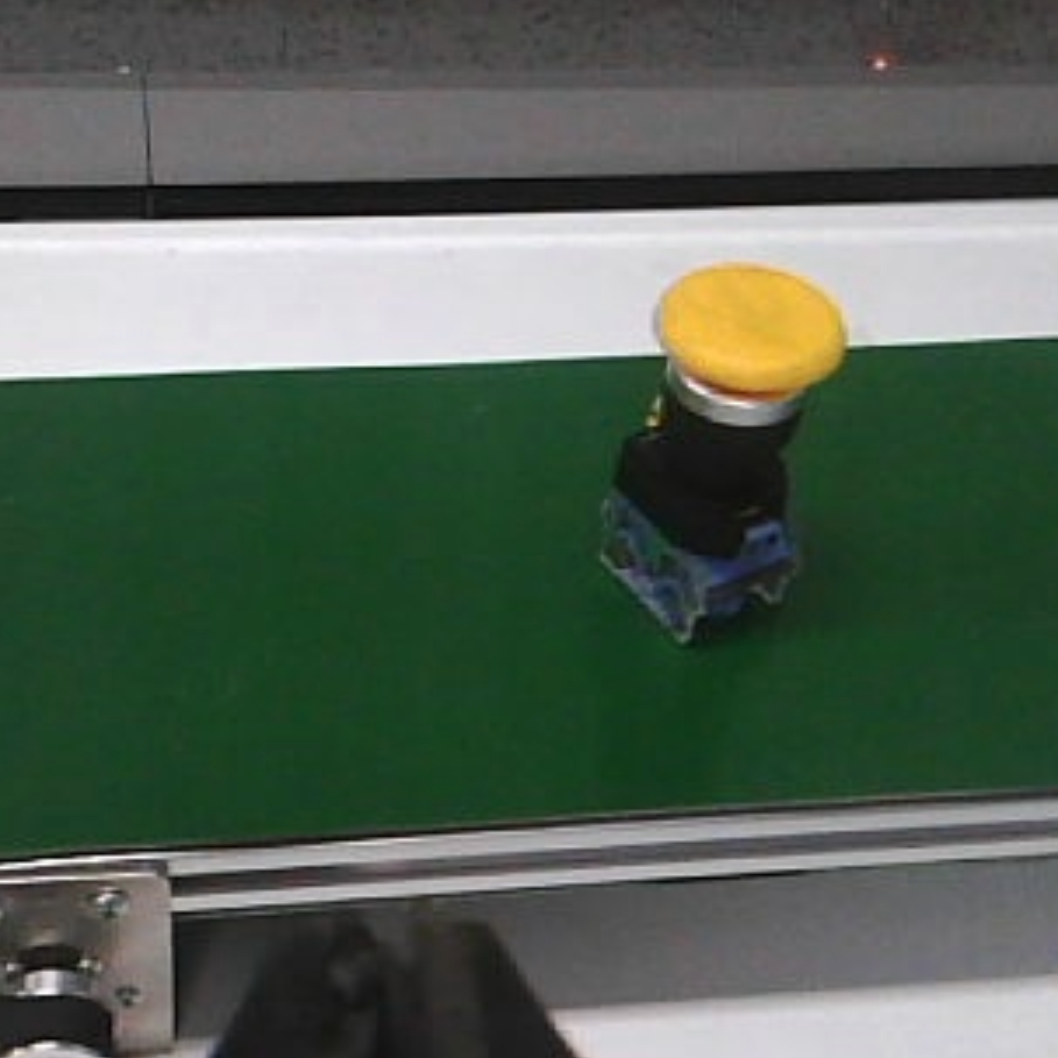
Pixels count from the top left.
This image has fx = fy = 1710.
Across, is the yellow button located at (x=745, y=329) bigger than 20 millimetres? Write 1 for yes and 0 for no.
1
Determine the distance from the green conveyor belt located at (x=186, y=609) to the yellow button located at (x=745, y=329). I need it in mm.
About 135 millimetres.
